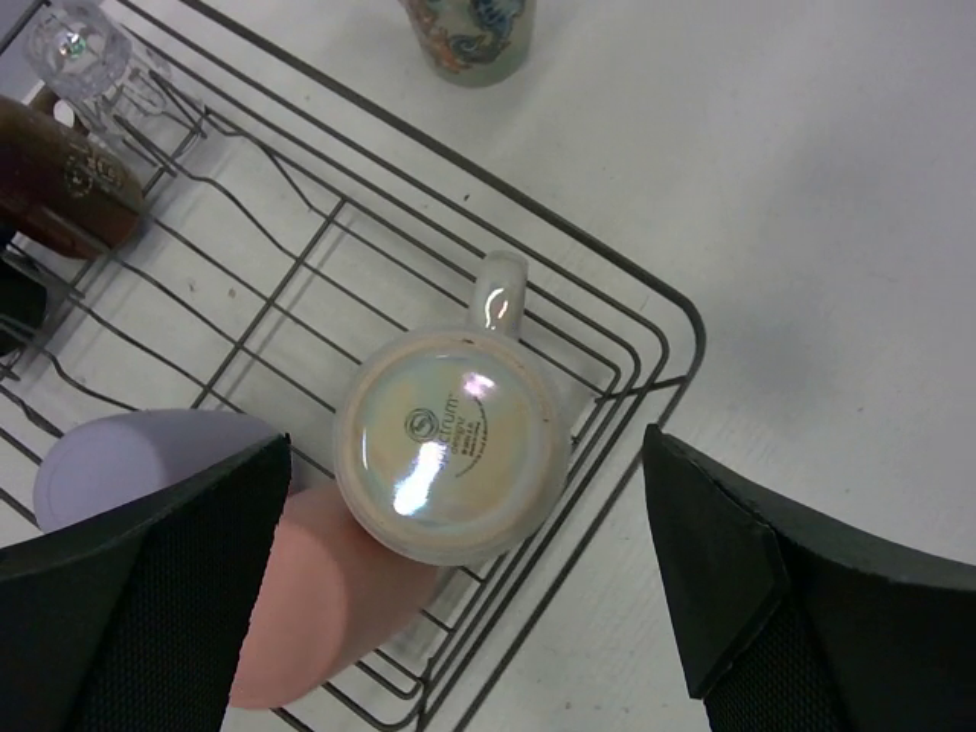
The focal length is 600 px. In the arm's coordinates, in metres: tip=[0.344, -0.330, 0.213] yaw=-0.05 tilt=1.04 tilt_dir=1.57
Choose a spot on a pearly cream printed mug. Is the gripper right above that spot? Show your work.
Pearly cream printed mug: at (452, 438)
Going straight down, the gripper lands at: (484, 475)
Gap right in the picture: about -0.012 m
Gap up in the picture: about 0.013 m
Picture right, in the arm's axes = (cos(yaw), sin(yaw)) = (cos(-0.05), sin(-0.05)) = (0.999, -0.050)
Picture up, in the arm's axes = (-sin(yaw), cos(yaw)) = (0.050, 0.999)
Move = gap right * picture right + gap up * picture up = -0.012 * (0.999, -0.050) + 0.013 * (0.050, 0.999) = (-0.011, 0.014) m
Target = tip + move = (0.344, -0.330) + (-0.011, 0.014) = (0.333, -0.316) m
Distance to move = sqrt((-0.011)^2 + 0.014^2) = 0.018 m
Lined up (within 0.02 m)? 0.018 < 0.02, so yes
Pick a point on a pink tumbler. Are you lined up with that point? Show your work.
Pink tumbler: at (337, 593)
Going straight down, the gripper lands at: (484, 475)
Gap right in the picture: about -0.046 m
Gap up in the picture: about -0.038 m
Picture right, in the arm's axes = (cos(yaw), sin(yaw)) = (cos(-0.05), sin(-0.05)) = (0.999, -0.050)
Picture up, in the arm's axes = (-sin(yaw), cos(yaw)) = (0.050, 0.999)
Move = gap right * picture right + gap up * picture up = -0.046 * (0.999, -0.050) + (-0.038) * (0.050, 0.999) = (-0.048, -0.036) m
Target = tip + move = (0.344, -0.330) + (-0.048, -0.036) = (0.296, -0.366) m
Distance to move = sqrt((-0.048)^2 + (-0.036)^2) = 0.060 m
Lined up (within 0.02 m)? 0.060 >= 0.02, so no
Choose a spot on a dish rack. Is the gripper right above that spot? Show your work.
Dish rack: at (316, 229)
Going straight down, the gripper lands at: (484, 475)
Gap right in the picture: about -0.119 m
Gap up in the picture: about 0.155 m
Picture right, in the arm's axes = (cos(yaw), sin(yaw)) = (cos(-0.05), sin(-0.05)) = (0.999, -0.050)
Picture up, in the arm's axes = (-sin(yaw), cos(yaw)) = (0.050, 0.999)
Move = gap right * picture right + gap up * picture up = -0.119 * (0.999, -0.050) + 0.155 * (0.050, 0.999) = (-0.111, 0.161) m
Target = tip + move = (0.344, -0.330) + (-0.111, 0.161) = (0.233, -0.169) m
Distance to move = sqrt((-0.111)^2 + 0.161^2) = 0.196 m
Lined up (within 0.02 m)? 0.196 >= 0.02, so no
